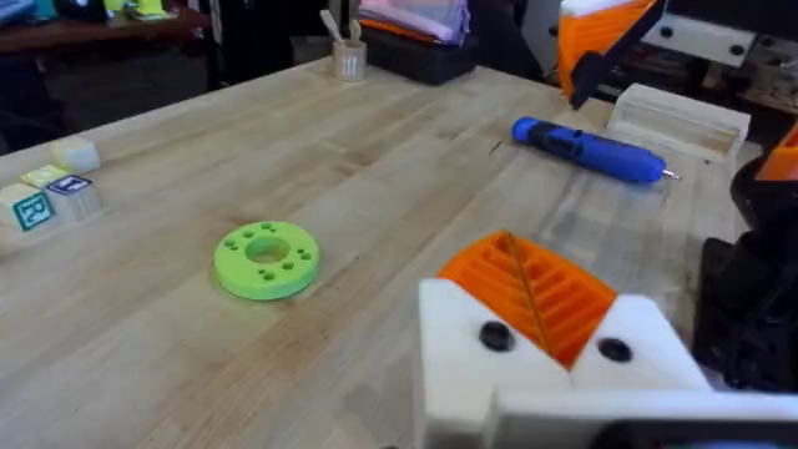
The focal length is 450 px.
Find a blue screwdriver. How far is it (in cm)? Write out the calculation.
Position in the image: (602, 155)
Edge pixels: (514, 125), (678, 179)
Span in the image = sqrt((678 - 514)**2 + (179 - 125)**2) = 173 px
True span ~ 24.2 cm
Distance from the camera = focal length * true span / span in the image = 450 * 24.2 / 173 = 62.9 cm
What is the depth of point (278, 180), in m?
0.522
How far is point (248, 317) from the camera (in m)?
0.357
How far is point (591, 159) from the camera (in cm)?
61.9
